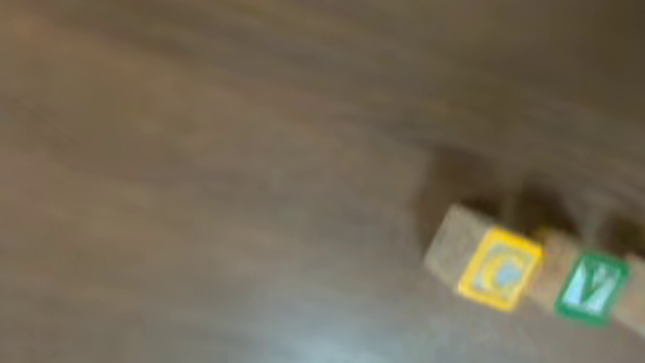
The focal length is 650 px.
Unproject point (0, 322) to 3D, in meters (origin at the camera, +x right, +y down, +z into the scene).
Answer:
(-0.125, 0.055, 0.239)

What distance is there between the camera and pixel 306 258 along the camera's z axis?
272 millimetres

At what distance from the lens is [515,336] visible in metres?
0.32

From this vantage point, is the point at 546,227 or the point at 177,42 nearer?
the point at 177,42

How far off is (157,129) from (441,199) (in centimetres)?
12.5

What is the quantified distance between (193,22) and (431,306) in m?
0.17

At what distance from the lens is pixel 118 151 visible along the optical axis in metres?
0.23

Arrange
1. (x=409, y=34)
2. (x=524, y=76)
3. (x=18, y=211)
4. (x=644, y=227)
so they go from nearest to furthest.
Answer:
(x=18, y=211) < (x=409, y=34) < (x=524, y=76) < (x=644, y=227)

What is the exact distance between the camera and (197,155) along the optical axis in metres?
0.24

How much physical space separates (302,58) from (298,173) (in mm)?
45

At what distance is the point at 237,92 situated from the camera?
24.3 cm

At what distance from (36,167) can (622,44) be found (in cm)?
24.7

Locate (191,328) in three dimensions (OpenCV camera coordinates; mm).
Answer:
(-55, 61, 265)

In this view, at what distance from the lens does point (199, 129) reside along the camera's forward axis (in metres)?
0.24

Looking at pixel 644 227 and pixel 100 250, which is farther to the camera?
pixel 644 227

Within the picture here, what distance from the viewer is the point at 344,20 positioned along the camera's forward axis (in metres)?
0.25

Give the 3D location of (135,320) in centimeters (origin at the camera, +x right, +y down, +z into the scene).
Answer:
(-7.6, 5.7, 25.6)

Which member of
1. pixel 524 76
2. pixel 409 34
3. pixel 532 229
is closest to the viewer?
pixel 409 34

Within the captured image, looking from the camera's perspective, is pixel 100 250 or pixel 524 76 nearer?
pixel 100 250

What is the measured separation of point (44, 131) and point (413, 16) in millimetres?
146

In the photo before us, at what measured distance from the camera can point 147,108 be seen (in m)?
0.23

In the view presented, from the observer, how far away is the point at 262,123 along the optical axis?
25.0 cm

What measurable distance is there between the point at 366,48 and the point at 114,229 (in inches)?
4.72
